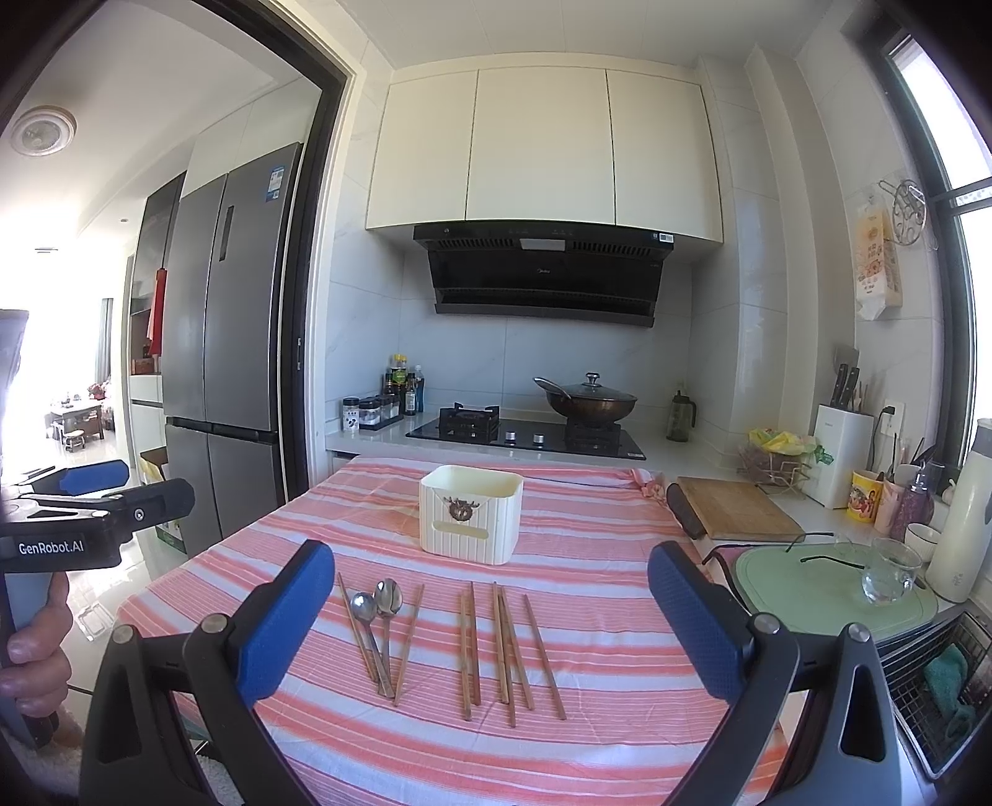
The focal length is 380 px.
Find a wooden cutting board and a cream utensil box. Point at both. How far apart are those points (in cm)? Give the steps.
Wooden cutting board: at (735, 510), depth ≈ 63.7 cm
Cream utensil box: at (470, 508), depth ≈ 58.9 cm
Gap in the image plane ≈ 52.5 cm
Depth gap = 63.7 - 58.9 = 4.8 cm
Straight-line distance = √(gap in the image plane² + depth gap²) = √(52.5² + 4.8²) = 52.7 cm
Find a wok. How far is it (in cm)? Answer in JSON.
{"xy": [590, 404], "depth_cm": 114.7}
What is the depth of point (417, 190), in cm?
114.0
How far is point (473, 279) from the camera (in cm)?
138.5
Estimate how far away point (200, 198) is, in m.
1.062
